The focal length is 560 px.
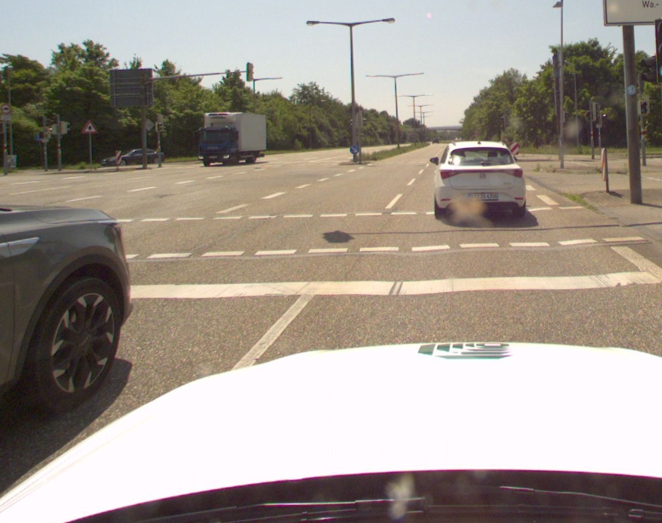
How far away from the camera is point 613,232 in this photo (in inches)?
311

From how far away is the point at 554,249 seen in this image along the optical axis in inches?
283

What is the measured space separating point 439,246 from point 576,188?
27.9ft

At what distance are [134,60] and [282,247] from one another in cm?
6632

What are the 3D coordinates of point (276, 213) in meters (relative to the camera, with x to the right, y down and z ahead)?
(-1.07, -1.00, 12.18)

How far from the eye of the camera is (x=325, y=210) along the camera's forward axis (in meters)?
12.3

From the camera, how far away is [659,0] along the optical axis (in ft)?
32.1

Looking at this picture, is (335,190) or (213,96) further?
(213,96)

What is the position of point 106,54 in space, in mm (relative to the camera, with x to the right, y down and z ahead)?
(-23743, -21984, 63072)

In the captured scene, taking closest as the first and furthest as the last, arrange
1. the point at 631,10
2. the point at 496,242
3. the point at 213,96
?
the point at 496,242 → the point at 631,10 → the point at 213,96

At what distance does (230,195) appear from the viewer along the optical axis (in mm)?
16597

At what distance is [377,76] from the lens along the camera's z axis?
62.5 meters

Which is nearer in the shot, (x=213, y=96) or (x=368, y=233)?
(x=368, y=233)

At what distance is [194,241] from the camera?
9435 millimetres

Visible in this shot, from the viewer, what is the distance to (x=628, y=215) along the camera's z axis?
372 inches

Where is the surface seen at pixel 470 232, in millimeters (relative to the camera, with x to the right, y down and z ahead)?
(2218, -402, 8839)

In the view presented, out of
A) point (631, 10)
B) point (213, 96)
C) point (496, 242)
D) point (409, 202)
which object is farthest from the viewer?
point (213, 96)

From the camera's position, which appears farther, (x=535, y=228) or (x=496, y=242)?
(x=535, y=228)

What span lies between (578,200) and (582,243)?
4.99 metres

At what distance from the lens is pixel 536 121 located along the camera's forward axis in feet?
177

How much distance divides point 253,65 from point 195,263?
1203 inches

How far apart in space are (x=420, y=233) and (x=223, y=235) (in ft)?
10.6

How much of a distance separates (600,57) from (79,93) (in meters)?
48.7
